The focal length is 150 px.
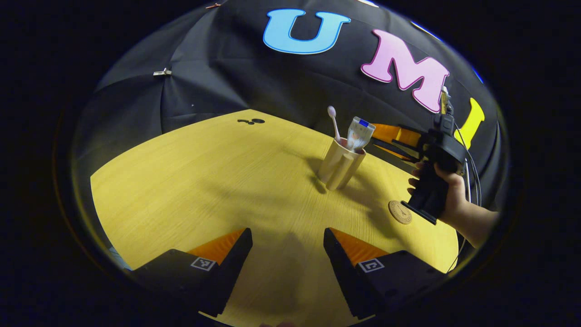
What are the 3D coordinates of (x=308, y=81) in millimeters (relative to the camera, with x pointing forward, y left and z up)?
(454, -69, 362)

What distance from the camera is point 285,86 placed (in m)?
0.502

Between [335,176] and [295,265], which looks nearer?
[295,265]

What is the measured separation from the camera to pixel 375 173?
1.347 ft

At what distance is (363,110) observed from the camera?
1.458 ft

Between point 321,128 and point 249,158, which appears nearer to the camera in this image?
point 249,158

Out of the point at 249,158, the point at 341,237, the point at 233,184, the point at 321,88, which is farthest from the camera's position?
the point at 321,88

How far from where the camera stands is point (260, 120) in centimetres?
54.1

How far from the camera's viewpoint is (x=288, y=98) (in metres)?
0.535

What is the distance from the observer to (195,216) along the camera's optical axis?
0.164m

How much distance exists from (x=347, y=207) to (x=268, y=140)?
29.3cm

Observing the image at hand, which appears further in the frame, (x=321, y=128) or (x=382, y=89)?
(x=321, y=128)

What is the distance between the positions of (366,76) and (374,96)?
0.271 feet

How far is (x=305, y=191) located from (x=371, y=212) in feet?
0.501

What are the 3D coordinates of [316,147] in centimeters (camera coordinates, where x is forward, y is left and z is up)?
(45.0, -8.4, 6.8)

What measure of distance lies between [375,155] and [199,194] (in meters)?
0.621

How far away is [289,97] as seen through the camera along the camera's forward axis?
53.2cm

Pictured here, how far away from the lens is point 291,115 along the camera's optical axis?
589 millimetres

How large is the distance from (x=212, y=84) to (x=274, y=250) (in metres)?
0.757

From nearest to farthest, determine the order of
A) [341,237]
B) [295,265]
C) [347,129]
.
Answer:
[341,237] → [295,265] → [347,129]

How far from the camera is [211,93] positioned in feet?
1.773

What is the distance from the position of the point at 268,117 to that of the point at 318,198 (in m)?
0.479

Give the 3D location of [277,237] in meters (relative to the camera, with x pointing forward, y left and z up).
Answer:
(0.177, 0.018, -0.110)
